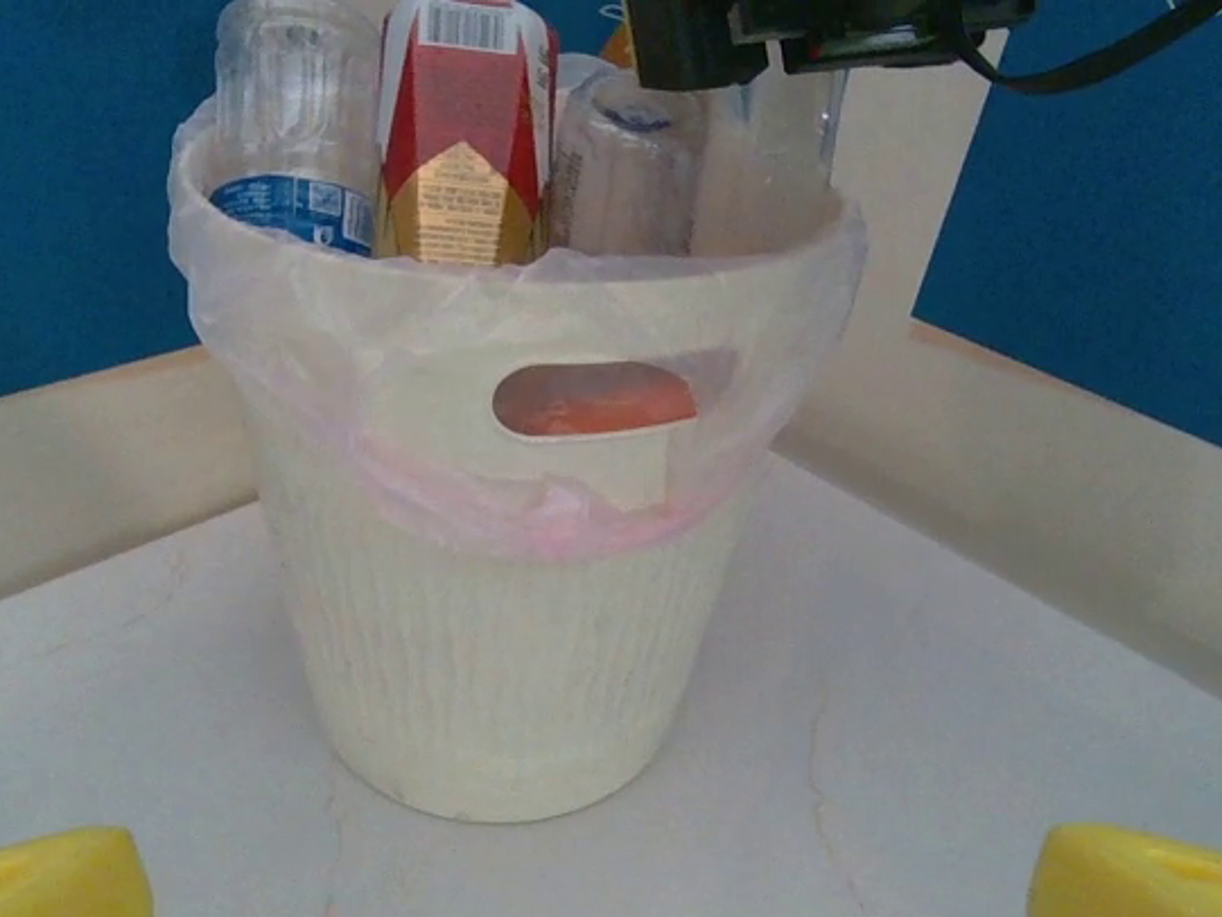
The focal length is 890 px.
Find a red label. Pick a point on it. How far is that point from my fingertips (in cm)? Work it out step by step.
Where the fingertips would meet: at (589, 871), depth ≈ 9.4 cm
Red label: at (461, 125), depth ≈ 31.2 cm
Forward = object depth - fingertip depth = 31.2 - 9.4 = 21.8 cm
Right of the fingertips ≈ -4.1 cm
Down from the fingertips ≈ -18.1 cm
Total distance = √(forward² + right² + down²) = √(21.8² + (-4.1)² + (-18.1)²) = 28.6 cm
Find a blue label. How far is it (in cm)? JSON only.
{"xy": [306, 208], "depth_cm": 32.2}
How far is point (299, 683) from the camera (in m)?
0.52
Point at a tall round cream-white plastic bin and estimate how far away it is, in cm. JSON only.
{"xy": [507, 633], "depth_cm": 36.3}
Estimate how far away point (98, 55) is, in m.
0.45
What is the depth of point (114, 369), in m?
0.53
